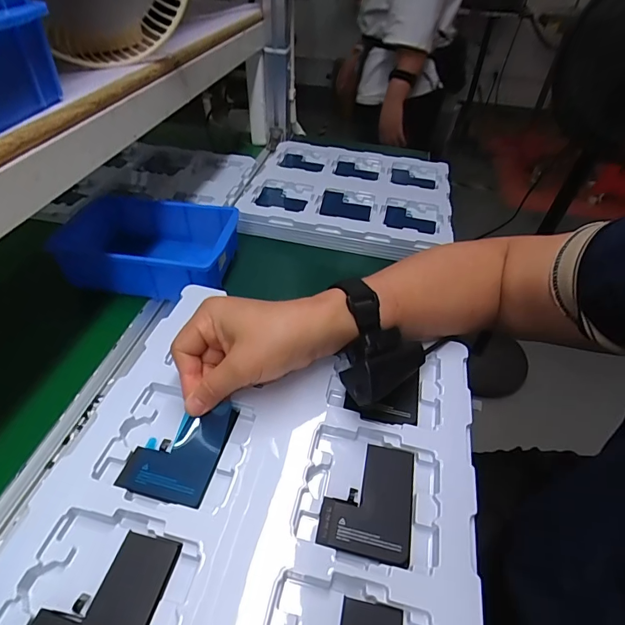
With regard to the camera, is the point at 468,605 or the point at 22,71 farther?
the point at 22,71

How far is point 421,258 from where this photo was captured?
0.363m

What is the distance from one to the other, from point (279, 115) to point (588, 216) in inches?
79.27

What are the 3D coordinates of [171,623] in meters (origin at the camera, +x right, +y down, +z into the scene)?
(-0.077, 0.169, 0.221)

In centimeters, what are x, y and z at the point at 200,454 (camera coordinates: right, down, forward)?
(-8.1, 10.2, 29.2)

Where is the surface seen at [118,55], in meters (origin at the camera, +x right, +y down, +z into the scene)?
(-0.203, -0.268, 0.425)

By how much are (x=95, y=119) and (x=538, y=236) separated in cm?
41.1

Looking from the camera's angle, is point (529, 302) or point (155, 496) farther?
point (529, 302)

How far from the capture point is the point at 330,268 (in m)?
0.622

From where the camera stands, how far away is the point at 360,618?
0.231 metres

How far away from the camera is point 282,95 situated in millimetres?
797

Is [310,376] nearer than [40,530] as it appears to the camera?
No

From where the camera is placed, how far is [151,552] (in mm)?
248

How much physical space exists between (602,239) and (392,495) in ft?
0.761

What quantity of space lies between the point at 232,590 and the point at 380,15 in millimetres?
1325

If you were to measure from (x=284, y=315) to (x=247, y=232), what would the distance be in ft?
1.135

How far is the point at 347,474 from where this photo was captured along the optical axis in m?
0.292

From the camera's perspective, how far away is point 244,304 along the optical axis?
300mm

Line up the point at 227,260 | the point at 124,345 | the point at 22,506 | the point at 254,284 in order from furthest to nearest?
1. the point at 254,284
2. the point at 227,260
3. the point at 124,345
4. the point at 22,506

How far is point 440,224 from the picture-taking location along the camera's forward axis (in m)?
0.603

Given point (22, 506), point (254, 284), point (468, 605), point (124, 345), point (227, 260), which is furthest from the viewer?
point (254, 284)

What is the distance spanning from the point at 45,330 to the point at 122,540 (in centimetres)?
42.7

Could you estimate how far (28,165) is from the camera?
0.297 m
